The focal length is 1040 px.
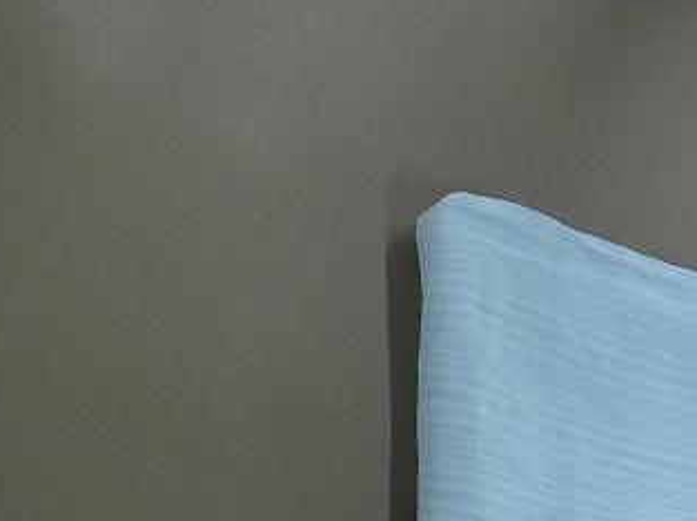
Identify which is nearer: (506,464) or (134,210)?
(134,210)

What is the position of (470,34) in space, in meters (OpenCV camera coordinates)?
(0.049, -0.093, 0.442)

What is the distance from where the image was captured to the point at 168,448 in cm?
31.8

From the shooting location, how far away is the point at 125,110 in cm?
34.8

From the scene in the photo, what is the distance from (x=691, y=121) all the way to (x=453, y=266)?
163mm

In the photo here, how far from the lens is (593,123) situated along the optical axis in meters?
0.46

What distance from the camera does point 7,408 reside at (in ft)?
0.97

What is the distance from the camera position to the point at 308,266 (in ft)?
1.20

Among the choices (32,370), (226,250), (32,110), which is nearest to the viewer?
(32,370)

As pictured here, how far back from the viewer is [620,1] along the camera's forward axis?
496 millimetres

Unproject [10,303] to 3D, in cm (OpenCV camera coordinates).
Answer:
(-10.3, 1.3, 30.6)

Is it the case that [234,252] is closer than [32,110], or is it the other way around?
[32,110]

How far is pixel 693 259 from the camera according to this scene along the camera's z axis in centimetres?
46.8

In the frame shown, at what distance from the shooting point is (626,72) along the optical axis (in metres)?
0.48

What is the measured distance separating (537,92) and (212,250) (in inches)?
6.86

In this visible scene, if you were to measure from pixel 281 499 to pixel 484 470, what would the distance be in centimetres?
8.3

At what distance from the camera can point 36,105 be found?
331mm

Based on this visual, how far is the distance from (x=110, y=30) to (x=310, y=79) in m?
0.08

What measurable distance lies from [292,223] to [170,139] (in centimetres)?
5.2

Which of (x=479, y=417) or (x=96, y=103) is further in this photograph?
(x=479, y=417)

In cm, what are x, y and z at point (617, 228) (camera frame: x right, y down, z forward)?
(11.1, -1.3, 45.0)

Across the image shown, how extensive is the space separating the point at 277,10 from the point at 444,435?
0.17m

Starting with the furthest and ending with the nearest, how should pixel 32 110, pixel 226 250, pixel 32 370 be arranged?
pixel 226 250
pixel 32 110
pixel 32 370
